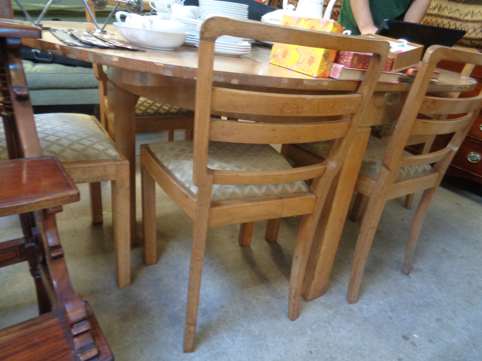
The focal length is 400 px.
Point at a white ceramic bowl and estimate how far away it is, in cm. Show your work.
Pixel: (151, 38)
Edge pixels: (115, 28), (182, 42)
Size in pixels = √((182 − 115)² + (42 − 28)²) = 68 px
True size ≈ 22.2 cm
Depth = focal length × true size / size in pixels = 400 × 22.2 / 68 = 130.6 cm
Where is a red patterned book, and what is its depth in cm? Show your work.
Pixel: (359, 74)
Edge pixels: (329, 71), (398, 77)
Size in pixels = √((398 − 329)² + (77 − 71)²) = 69 px
True size ≈ 21.3 cm
Depth = focal length × true size / size in pixels = 400 × 21.3 / 69 = 123.5 cm
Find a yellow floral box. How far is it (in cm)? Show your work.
Pixel: (305, 53)
Edge pixels: (280, 66), (338, 23)
Size in pixels = √((338 − 280)² + (66 − 23)²) = 72 px
True size ≈ 23.0 cm
Depth = focal length × true size / size in pixels = 400 × 23.0 / 72 = 127.8 cm
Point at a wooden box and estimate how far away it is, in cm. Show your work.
Pixel: (403, 56)
Edge pixels: (360, 35), (419, 62)
Size in pixels = √((419 − 360)² + (62 − 35)²) = 65 px
True size ≈ 22.3 cm
Depth = focal length × true size / size in pixels = 400 × 22.3 / 65 = 137.2 cm
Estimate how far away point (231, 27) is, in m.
0.941
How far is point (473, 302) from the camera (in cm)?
181.2
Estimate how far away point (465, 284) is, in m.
1.920
